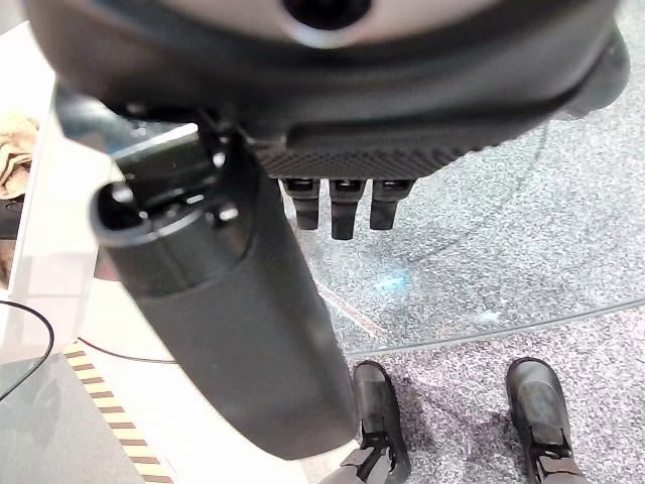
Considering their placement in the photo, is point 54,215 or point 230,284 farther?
point 54,215

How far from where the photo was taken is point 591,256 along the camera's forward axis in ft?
1.676

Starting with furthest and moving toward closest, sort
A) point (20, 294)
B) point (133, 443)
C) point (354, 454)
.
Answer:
1. point (133, 443)
2. point (354, 454)
3. point (20, 294)

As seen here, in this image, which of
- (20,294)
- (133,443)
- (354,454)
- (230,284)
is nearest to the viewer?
(230,284)

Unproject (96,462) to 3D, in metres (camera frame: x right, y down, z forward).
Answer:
(-0.669, 0.637, 0.910)

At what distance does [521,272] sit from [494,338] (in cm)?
12.4

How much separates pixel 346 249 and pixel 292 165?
0.585m

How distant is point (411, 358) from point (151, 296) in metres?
0.576

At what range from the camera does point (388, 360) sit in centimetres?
58.3

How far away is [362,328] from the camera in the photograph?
61.0cm

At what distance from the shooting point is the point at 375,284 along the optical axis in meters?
0.614

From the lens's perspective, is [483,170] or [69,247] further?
[483,170]

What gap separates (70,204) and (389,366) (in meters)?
0.540

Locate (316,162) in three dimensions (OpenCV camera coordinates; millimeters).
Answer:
(-1, -21, 72)

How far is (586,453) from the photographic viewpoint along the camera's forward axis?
18.42 inches

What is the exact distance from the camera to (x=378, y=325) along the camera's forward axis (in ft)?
1.967

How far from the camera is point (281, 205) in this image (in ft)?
0.265

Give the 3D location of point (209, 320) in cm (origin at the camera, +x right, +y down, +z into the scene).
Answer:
(-2.6, 1.7, 7.3)

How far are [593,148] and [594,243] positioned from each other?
0.169 metres

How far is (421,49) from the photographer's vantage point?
44 millimetres

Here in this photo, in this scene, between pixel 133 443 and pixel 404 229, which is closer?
pixel 404 229

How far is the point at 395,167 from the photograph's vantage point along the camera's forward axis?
7.3 centimetres

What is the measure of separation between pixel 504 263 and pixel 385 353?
0.270 meters
